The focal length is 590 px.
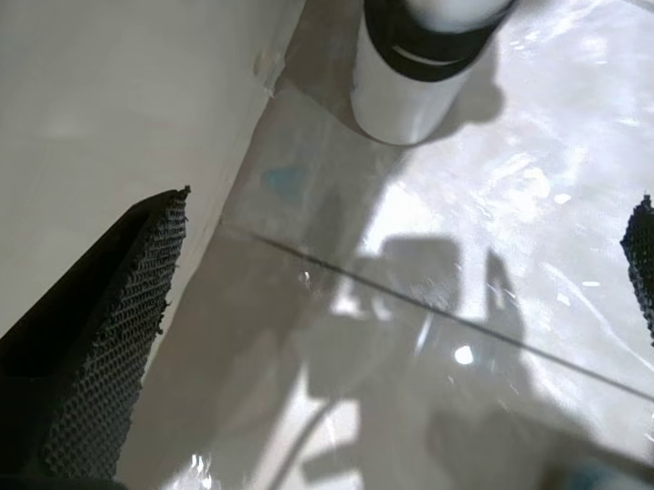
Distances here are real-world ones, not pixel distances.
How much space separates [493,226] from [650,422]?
0.503 feet

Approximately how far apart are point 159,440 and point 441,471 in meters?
0.173

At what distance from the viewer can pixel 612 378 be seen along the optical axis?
0.356m

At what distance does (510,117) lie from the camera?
1.219 ft

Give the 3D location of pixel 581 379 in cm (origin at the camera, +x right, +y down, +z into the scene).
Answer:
(15.6, 8.2, 35.7)

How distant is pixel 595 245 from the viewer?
0.363 meters

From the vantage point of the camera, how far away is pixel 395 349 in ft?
1.193

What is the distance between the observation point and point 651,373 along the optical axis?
35.7 centimetres

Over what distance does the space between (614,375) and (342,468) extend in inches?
6.95

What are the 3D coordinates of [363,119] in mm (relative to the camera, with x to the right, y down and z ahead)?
(22, -74, 350)

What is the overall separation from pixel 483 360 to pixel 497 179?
11.3 centimetres

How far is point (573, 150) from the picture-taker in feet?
1.209

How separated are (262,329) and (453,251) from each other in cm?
12.7

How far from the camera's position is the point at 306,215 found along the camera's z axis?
36.9 centimetres

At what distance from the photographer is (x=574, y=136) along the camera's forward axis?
14.54 inches

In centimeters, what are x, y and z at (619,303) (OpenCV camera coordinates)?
(18.2, 3.6, 36.0)

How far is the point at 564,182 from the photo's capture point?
0.367 meters

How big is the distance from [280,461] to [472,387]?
125 millimetres
